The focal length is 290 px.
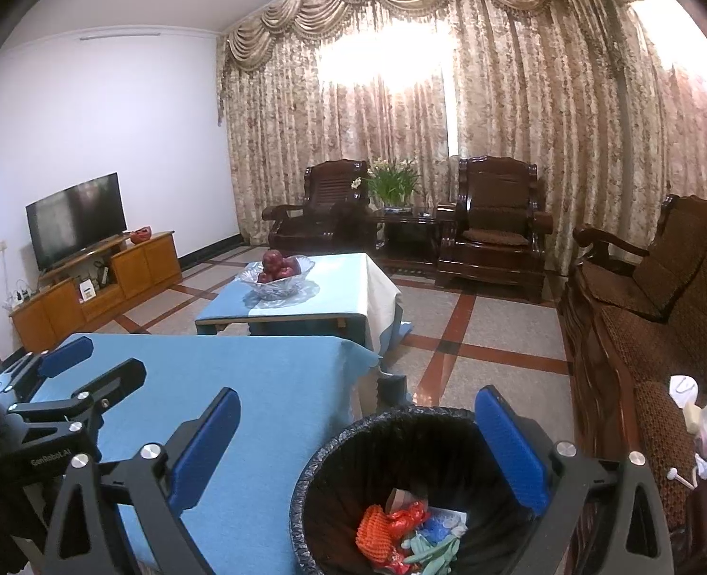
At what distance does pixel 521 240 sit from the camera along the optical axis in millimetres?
1806

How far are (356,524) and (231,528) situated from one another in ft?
0.69

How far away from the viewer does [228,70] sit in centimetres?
311.6

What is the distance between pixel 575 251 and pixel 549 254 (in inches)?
10.49

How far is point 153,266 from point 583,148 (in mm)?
4333

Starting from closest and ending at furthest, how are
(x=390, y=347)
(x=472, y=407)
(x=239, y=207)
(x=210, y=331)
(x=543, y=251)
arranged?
(x=210, y=331), (x=472, y=407), (x=390, y=347), (x=543, y=251), (x=239, y=207)

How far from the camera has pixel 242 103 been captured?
10.650 feet

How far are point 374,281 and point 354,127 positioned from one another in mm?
2212

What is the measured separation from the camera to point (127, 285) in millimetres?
2325

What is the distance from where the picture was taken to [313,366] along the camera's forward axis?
61.5 cm

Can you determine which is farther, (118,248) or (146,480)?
(118,248)

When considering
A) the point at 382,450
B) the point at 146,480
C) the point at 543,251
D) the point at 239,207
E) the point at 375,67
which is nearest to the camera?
the point at 146,480

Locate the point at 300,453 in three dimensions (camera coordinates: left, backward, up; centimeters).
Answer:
(8.4, -40.3, -26.0)

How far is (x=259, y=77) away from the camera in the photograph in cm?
297.6

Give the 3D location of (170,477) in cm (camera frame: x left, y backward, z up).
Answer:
(5.5, -6.1, -5.6)

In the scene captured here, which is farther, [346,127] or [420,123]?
[346,127]

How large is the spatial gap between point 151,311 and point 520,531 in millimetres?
2894

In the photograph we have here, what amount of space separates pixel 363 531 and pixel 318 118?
11.262 ft

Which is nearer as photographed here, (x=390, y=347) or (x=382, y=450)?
(x=382, y=450)

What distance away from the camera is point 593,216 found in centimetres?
189.6

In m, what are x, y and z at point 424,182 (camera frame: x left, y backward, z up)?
(-0.668, -2.616, 1.003)

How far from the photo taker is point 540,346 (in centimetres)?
131.5

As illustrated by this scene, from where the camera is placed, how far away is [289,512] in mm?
303
